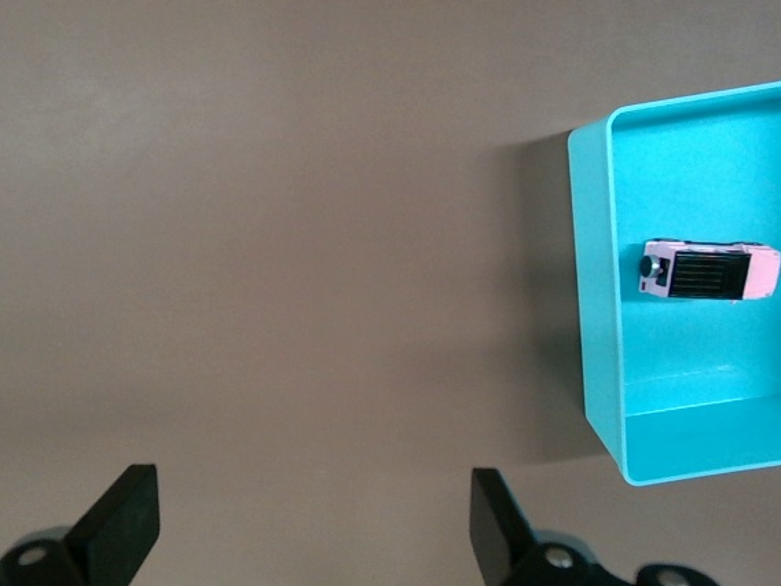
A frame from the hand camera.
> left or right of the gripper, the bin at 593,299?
Aligning the TCP with the bin at 593,299 requires a shift to the right.
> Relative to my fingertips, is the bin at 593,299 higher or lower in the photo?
In the photo, the bin at 593,299 appears higher than the fingertips.
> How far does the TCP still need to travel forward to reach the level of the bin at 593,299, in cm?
Moving straight along its axis, the tool tip reaches the level of the bin at 593,299 after 32.5cm.
